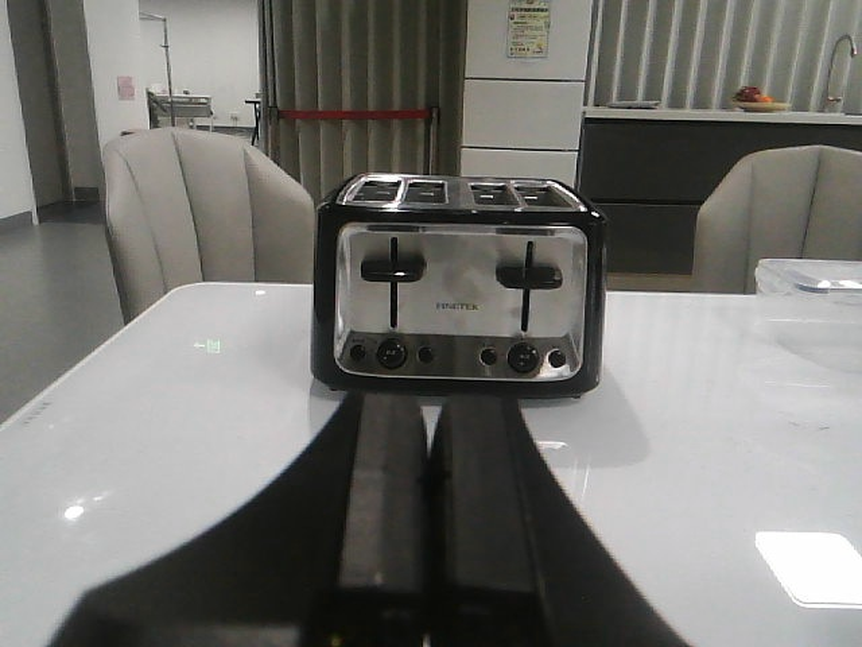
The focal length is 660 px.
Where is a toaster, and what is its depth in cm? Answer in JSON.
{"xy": [459, 283], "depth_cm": 56.8}
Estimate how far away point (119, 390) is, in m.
0.609
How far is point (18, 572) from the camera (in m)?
0.380
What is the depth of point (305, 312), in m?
0.829
